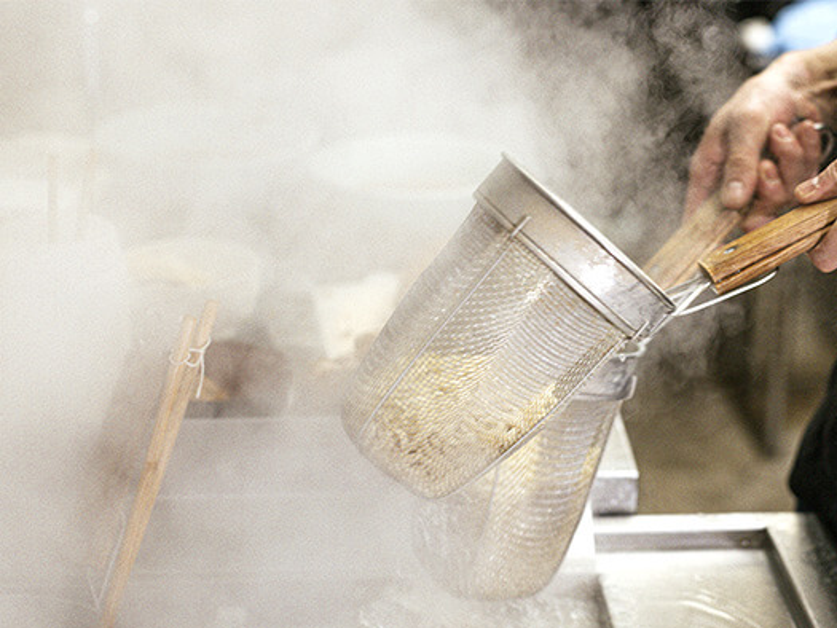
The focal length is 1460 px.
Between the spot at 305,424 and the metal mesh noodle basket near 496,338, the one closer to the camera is the metal mesh noodle basket near 496,338.
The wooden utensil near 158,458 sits 92 centimeters from the camera.
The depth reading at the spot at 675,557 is 117 centimeters.
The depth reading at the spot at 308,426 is 113 centimeters.
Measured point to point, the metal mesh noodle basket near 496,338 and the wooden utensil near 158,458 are 23 centimeters apart.
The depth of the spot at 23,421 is 105 centimeters.
